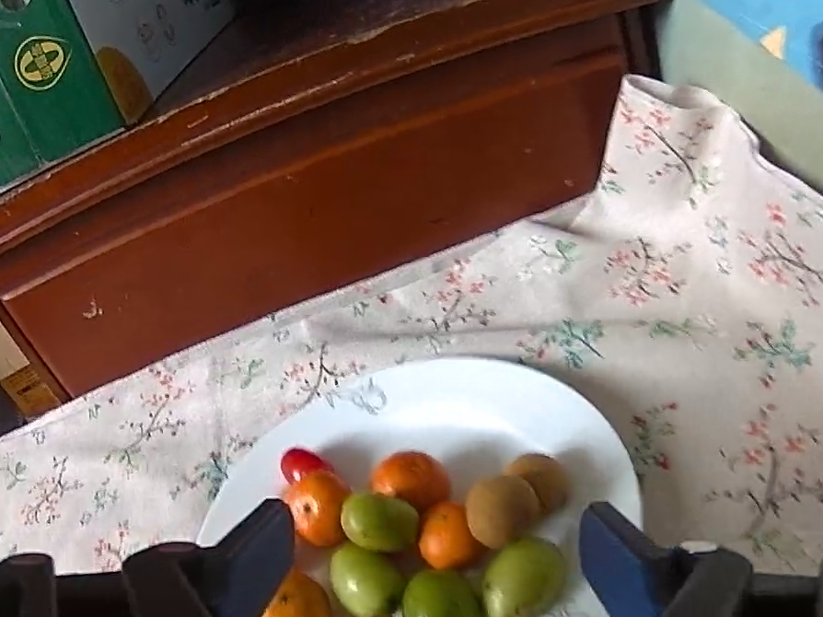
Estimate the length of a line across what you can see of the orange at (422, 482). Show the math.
Physical size ≈ 3.4 cm
Edge pixels: (379, 463), (450, 494)
Size in the image = √((450 - 379)² + (494 - 463)²) = 77 px
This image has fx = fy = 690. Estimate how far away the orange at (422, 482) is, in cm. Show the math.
Distance = focal length × physical size / size in the image = 690 × 3.4 / 77 = 30.5 cm
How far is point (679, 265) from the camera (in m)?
0.372
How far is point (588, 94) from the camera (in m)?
0.382
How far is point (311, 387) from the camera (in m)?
0.389
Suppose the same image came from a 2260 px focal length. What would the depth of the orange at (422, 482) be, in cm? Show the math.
Distance = focal length × physical size / size in the image = 2260 × 3.4 / 77 = 99.8 cm
